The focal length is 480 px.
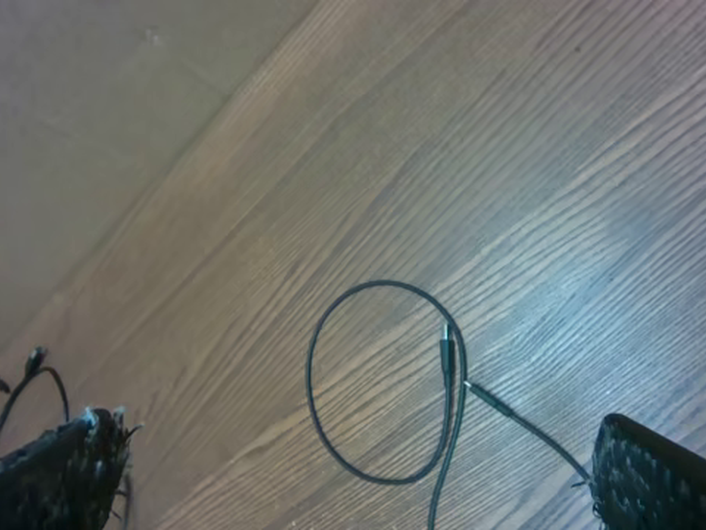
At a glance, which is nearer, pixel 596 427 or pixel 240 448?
pixel 596 427

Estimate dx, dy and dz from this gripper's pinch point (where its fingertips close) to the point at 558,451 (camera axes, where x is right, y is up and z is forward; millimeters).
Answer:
(144, -98, 240)

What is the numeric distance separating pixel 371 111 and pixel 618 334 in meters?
0.310

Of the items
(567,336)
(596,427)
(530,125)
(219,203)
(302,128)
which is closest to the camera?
(596,427)

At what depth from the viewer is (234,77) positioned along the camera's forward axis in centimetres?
59.0

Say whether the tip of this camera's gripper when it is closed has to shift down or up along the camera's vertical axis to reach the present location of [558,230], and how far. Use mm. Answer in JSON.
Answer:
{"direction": "up", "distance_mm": 62}

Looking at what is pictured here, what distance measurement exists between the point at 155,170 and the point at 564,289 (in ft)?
1.717

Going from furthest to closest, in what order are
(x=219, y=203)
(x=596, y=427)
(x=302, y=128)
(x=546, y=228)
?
(x=219, y=203)
(x=302, y=128)
(x=546, y=228)
(x=596, y=427)

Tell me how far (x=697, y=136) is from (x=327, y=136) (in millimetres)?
330

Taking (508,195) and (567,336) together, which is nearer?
(567,336)

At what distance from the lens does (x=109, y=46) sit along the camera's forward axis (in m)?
0.496

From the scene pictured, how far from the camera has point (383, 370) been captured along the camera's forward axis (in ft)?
1.365

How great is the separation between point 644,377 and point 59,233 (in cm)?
67.5

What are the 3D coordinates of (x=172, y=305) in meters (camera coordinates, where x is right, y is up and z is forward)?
(-0.212, -0.048, 0.567)

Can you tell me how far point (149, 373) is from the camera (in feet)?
1.835

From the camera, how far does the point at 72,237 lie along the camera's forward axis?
64.9 cm

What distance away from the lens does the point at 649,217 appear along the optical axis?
339 mm

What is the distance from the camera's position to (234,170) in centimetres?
56.9

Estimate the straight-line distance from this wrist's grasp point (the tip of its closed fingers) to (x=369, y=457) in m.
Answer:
0.334

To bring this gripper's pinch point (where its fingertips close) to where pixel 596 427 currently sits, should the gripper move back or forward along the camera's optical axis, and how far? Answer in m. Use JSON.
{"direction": "forward", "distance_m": 0.231}

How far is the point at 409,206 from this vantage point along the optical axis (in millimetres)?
440

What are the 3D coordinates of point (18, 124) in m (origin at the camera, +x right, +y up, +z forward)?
(-0.355, 0.149, 0.509)

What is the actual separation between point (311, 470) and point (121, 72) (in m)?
0.458

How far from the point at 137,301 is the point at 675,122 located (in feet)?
1.931

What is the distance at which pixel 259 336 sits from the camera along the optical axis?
49.1 centimetres

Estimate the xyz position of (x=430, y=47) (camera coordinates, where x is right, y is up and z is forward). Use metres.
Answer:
(0.077, 0.216, 0.470)
